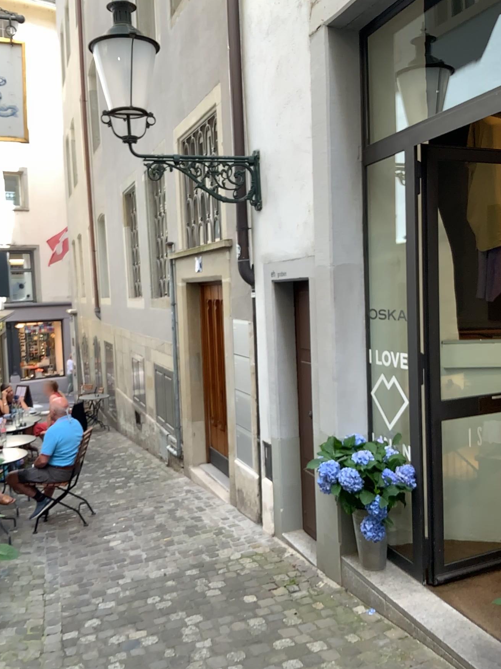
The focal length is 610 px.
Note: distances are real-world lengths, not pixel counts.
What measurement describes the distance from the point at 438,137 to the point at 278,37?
1423 mm

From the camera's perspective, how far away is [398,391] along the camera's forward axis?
12.4 feet

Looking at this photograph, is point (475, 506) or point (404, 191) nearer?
point (404, 191)

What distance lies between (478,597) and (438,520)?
0.42 metres

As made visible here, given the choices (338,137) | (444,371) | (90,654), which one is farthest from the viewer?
(444,371)

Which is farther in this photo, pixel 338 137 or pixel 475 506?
pixel 475 506

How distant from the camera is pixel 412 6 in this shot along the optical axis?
137 inches

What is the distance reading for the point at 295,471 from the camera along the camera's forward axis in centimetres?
466

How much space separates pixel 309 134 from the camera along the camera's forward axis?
3721 mm

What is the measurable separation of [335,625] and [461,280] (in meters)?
2.33

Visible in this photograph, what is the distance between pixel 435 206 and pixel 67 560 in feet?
12.0

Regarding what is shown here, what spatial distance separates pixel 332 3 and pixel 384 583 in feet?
10.4

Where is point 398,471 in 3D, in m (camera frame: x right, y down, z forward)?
(0.82, 0.76, 3.41)

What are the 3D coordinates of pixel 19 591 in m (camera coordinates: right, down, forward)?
(-1.54, 1.71, 4.08)

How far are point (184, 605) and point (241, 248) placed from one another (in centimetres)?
263

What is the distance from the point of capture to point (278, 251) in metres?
4.36

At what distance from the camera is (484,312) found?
4149mm

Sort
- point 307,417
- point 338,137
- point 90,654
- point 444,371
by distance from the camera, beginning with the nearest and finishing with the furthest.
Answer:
point 90,654, point 338,137, point 444,371, point 307,417

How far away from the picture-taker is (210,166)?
14.9ft

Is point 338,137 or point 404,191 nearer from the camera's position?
point 404,191

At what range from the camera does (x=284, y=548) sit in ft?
14.7

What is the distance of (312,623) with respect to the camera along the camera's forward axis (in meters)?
3.29

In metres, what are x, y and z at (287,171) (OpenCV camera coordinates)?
(0.25, -1.10, 4.14)
